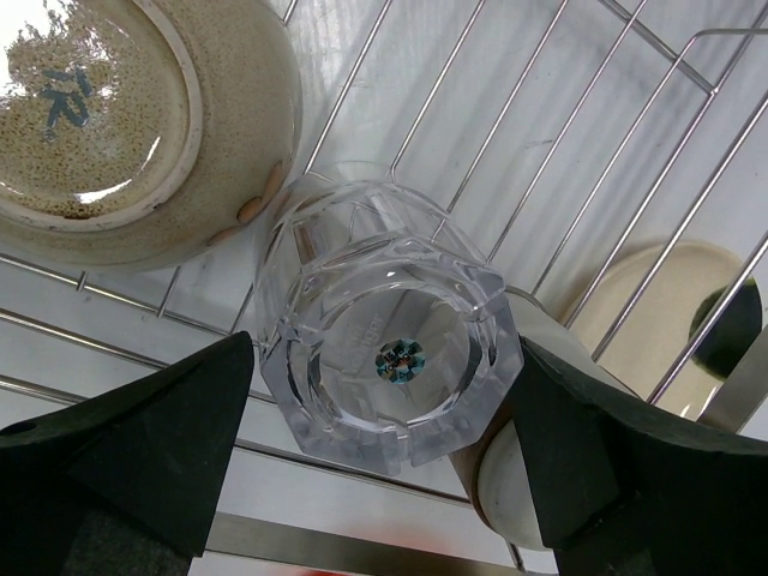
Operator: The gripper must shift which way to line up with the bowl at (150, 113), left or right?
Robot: Left.
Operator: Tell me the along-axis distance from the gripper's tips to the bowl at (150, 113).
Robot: 17 mm.
